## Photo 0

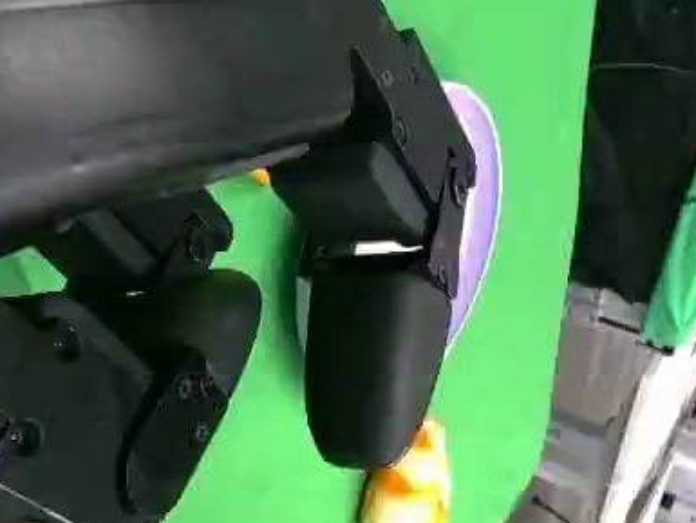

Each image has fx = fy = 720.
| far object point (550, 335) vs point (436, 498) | point (550, 335) |
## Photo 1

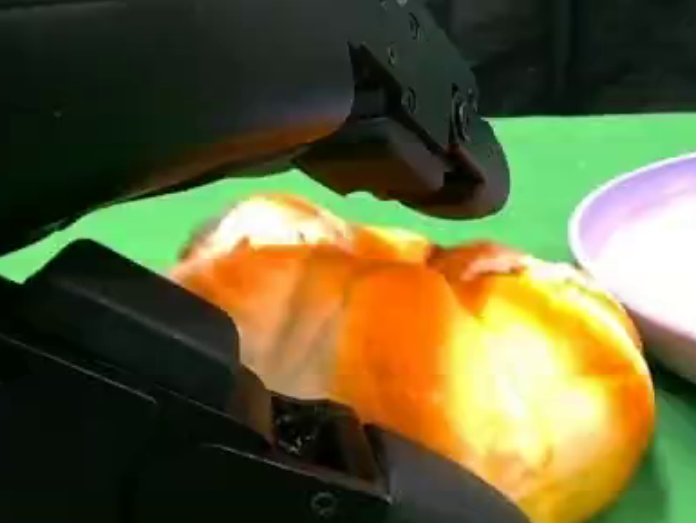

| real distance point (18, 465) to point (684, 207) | 24.3 cm |
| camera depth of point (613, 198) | 24.0 cm |
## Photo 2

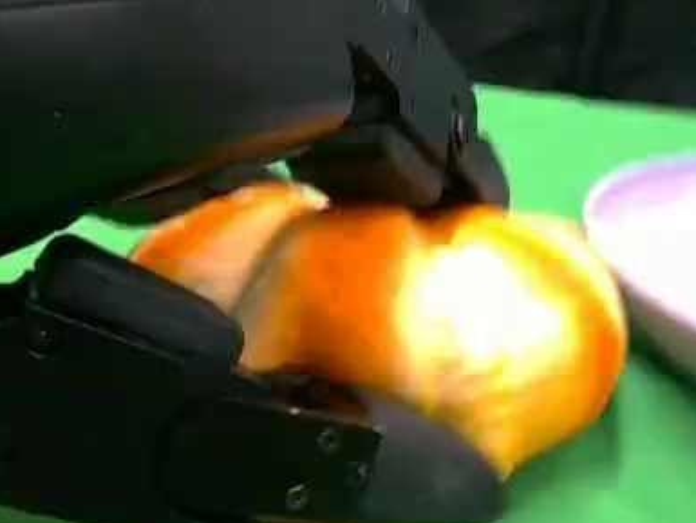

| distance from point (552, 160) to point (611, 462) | 24.0 cm |
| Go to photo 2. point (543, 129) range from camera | 42.5 cm |
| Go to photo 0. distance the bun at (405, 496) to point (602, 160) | 71.4 cm |
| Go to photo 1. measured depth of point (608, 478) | 12.7 cm |
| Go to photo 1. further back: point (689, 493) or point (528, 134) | point (528, 134) |
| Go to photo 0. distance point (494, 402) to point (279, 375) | 36.7 cm |
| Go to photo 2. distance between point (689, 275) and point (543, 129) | 21.4 cm |
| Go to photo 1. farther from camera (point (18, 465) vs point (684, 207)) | point (684, 207) |
